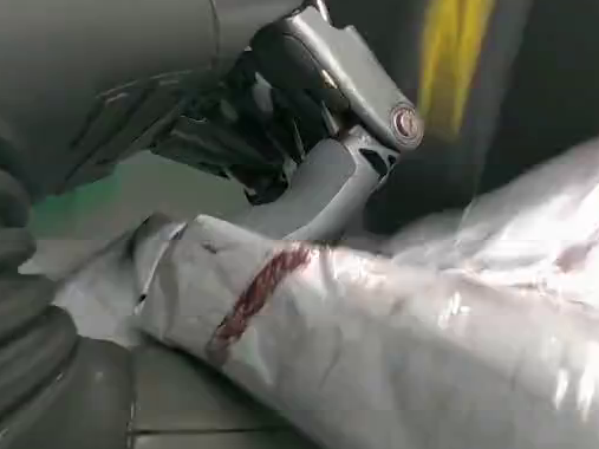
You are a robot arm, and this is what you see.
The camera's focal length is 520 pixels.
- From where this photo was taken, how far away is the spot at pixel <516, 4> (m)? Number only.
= 0.233
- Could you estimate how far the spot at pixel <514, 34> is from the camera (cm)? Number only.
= 23.8
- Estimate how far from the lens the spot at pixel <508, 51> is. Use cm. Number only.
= 24.2
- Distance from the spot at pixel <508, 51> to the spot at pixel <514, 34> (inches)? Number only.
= 0.3
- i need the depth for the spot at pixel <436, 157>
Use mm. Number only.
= 276
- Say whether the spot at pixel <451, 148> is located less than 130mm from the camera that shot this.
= No.
